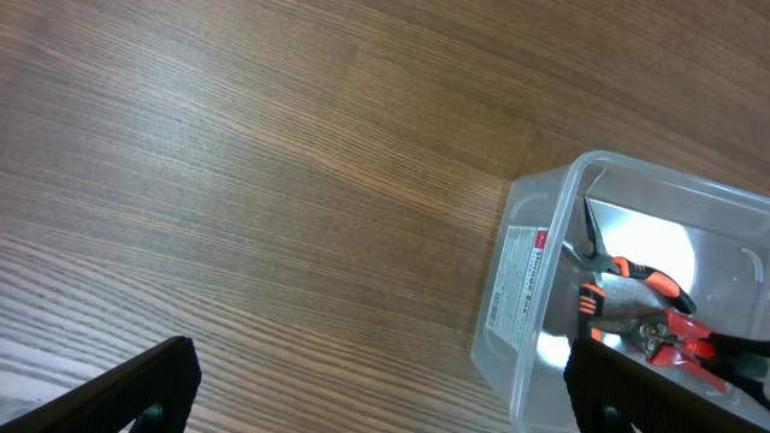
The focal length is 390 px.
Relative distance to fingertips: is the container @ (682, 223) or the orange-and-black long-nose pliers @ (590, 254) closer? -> The orange-and-black long-nose pliers
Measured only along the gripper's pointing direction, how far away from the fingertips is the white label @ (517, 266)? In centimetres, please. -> 16.0 centimetres
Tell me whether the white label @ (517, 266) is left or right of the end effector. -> Right
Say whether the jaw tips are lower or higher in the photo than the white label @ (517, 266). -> Lower
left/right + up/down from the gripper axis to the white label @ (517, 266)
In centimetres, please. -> 9.3 centimetres to the right, 7.8 centimetres down
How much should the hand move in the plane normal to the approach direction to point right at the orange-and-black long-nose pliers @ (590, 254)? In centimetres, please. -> 17.6 centimetres to the right, 10.3 centimetres down
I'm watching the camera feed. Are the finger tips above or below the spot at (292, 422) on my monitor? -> Above
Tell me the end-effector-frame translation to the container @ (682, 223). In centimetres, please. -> 27.5 centimetres to the right, 9.0 centimetres down, 25.0 centimetres forward
